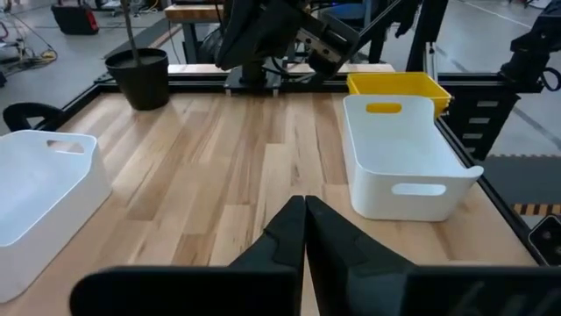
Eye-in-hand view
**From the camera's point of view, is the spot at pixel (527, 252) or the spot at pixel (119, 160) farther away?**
The spot at pixel (119, 160)

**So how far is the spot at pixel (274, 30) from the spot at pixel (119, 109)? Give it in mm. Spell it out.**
Four hundred ninety-nine millimetres

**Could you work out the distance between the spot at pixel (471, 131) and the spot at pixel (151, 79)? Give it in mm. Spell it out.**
Seven hundred sixty-eight millimetres

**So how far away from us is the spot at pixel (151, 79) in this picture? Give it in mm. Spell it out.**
Five hundred eighty-three millimetres

